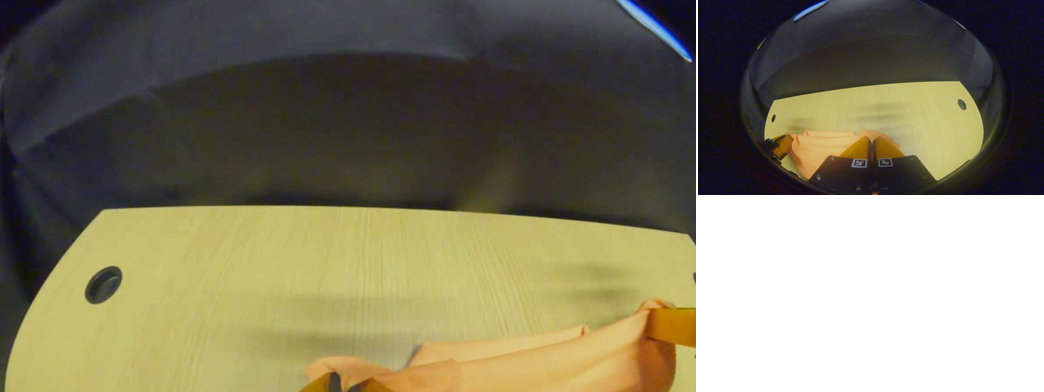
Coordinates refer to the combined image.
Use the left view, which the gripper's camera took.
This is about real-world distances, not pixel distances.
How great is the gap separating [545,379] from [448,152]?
0.261 meters

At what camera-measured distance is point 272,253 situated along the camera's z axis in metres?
0.303

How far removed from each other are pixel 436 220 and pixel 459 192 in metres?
0.053

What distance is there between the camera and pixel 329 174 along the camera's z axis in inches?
11.90

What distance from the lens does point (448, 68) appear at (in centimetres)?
21.5

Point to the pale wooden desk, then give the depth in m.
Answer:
(220, 320), 0.221 m

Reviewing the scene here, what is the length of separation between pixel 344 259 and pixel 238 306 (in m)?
0.124

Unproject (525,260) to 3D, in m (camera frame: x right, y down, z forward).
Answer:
(0.216, 0.079, 0.285)

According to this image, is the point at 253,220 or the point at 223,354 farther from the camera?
the point at 253,220

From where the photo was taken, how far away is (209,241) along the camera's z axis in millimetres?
320

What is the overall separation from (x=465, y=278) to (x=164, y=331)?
1.038ft

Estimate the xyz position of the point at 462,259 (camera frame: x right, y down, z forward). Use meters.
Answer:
(0.130, 0.076, 0.291)

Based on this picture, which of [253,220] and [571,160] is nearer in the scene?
[571,160]

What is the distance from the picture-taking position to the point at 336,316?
23.1cm

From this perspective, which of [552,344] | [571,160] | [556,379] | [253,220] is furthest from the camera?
[253,220]

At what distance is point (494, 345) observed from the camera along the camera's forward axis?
186mm

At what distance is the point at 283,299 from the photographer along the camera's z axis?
0.812ft

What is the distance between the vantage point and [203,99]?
241mm
